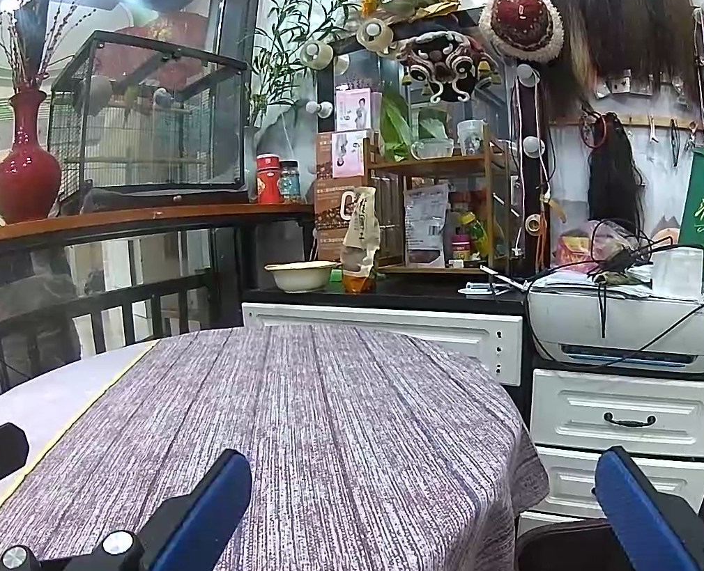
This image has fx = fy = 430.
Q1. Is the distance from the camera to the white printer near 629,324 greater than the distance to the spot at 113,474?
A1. Yes.

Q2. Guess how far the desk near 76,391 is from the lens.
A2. 54.7 cm.

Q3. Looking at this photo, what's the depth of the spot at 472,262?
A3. 111.1 cm.

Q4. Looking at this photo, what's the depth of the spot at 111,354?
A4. 75.8 cm.

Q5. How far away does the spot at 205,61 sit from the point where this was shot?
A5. 125.7 cm.

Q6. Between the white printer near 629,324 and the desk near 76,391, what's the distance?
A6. 93.5 cm.

